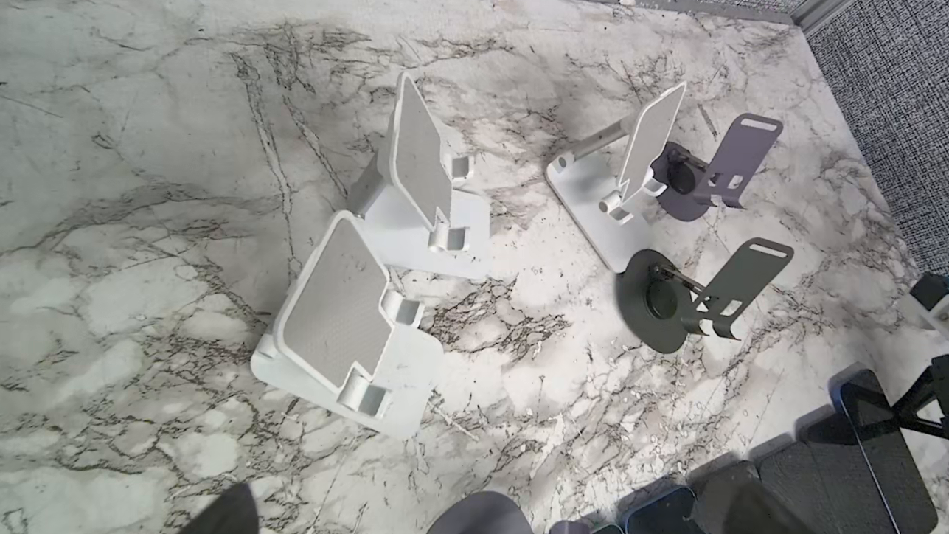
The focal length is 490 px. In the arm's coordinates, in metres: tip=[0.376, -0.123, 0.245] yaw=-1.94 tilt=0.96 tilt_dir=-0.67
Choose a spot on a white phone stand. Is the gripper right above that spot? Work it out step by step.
White phone stand: pixel (344, 351)
Going straight down, the gripper lands at: (324, 490)
Offset right in the picture ≈ -0.008 m, after correcting for the viewing angle (in raw pixels, the point is right of the landing spot)
Offset up in the picture ≈ 0.060 m
Picture right, in the arm's axes = (cos(yaw), sin(yaw)) = (cos(-1.94), sin(-1.94)) = (-0.361, -0.933)
Picture up, in the arm's axes = (-sin(yaw), cos(yaw)) = (0.933, -0.361)
Move = offset right × picture right + offset up × picture up = -0.008 × (-0.361, -0.933) + 0.060 × (0.933, -0.361) = (0.059, -0.014) m
Target = tip + move = (0.376, -0.123) + (0.059, -0.014) = (0.435, -0.137) m
Length of the move = √(0.059² + (-0.014)²) = 0.061 m
Lined up (within 0.02 m)? 0.061 ≥ 0.02, so no
